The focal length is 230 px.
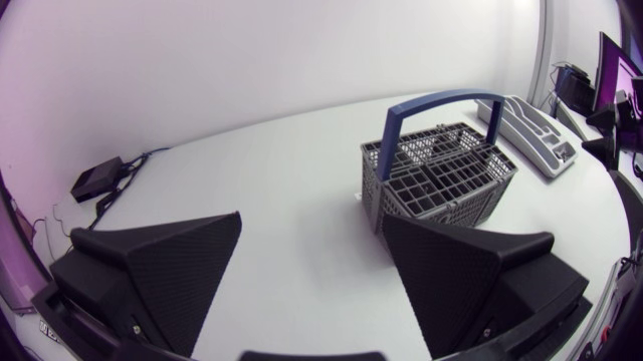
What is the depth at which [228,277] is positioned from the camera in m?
0.303

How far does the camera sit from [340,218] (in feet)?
1.229

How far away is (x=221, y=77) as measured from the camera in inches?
22.61

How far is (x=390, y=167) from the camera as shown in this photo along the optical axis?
251 millimetres

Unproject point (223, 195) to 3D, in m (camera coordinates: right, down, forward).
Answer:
(-0.186, 0.067, 0.450)

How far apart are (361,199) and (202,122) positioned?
52.4cm

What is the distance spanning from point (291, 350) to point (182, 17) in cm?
73.0

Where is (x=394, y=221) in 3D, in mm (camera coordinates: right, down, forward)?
(37, 26, 94)

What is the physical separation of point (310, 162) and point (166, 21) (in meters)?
0.546

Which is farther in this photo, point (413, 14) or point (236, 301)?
point (413, 14)

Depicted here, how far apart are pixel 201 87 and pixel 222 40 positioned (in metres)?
0.150

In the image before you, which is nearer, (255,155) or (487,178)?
(487,178)

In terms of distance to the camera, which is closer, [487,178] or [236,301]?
[487,178]

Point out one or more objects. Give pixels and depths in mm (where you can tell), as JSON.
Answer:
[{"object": "basket", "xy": [441, 181], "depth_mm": 256}, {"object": "small black box", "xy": [98, 179]}]

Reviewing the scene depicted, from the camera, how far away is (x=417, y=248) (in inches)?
2.91

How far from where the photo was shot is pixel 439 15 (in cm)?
57.8

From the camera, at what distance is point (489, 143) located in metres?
0.285

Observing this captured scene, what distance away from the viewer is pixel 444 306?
0.053 metres
